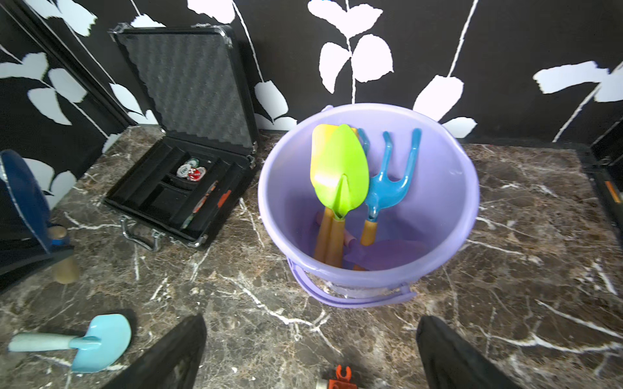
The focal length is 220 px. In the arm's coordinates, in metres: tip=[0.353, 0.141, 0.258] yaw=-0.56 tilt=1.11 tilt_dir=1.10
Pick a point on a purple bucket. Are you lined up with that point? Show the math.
Purple bucket: at (433, 207)
Spot straight below the gripper: (342, 357)
Offset right in the picture ≈ 0.125 m
Offset up in the picture ≈ 0.132 m
Picture right, in the arm's axes = (cos(yaw), sin(yaw)) = (cos(-0.56), sin(-0.56)) = (0.847, -0.531)
Picture up, in the arm's axes = (-sin(yaw), cos(yaw)) = (0.531, 0.847)
Move = offset right × picture right + offset up × picture up = 0.125 × (0.847, -0.531) + 0.132 × (0.531, 0.847) = (0.176, 0.045) m
Target = tip + move = (0.353, 0.141) + (0.176, 0.045) = (0.529, 0.186) m
Distance to move = √(0.176² + 0.045²) = 0.182 m
Lined up (within 0.02 m)? 0.182 ≥ 0.02, so no
